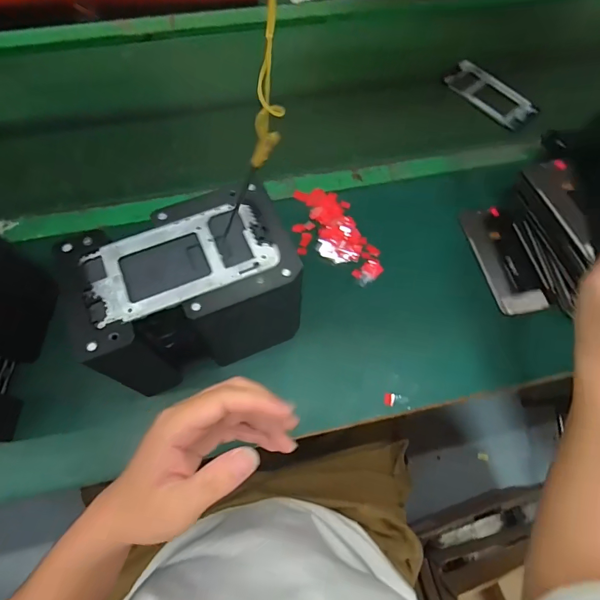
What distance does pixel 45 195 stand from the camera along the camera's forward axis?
543 mm

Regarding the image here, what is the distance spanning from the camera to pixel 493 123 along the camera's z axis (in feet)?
2.08

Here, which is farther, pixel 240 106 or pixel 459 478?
pixel 459 478

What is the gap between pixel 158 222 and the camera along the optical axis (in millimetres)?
345

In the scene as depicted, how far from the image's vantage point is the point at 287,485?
536 millimetres

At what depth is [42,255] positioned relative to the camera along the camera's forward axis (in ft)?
1.41

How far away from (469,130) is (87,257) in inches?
23.49

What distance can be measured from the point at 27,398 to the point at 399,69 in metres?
0.73

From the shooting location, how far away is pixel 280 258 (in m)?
0.33

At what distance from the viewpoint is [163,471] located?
9.88 inches

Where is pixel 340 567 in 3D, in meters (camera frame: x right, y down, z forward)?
(0.030, 0.198, 0.291)

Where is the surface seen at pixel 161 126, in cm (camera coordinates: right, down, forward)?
(-21.0, -26.4, 59.6)

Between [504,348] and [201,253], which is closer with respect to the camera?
[201,253]

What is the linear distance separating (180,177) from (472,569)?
2.446 feet

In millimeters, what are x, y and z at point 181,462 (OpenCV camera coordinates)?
(-78, 106, 257)

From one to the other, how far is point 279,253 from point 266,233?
0.079 feet

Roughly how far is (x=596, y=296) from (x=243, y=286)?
0.30 metres

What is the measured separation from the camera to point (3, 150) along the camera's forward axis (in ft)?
1.82

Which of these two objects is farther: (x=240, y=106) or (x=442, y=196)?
(x=240, y=106)

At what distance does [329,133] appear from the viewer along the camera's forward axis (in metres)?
0.63

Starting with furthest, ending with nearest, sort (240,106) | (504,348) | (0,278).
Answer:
(240,106)
(504,348)
(0,278)

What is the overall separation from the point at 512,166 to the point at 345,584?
0.56 m

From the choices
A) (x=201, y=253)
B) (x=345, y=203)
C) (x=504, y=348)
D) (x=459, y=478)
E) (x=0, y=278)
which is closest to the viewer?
(x=201, y=253)
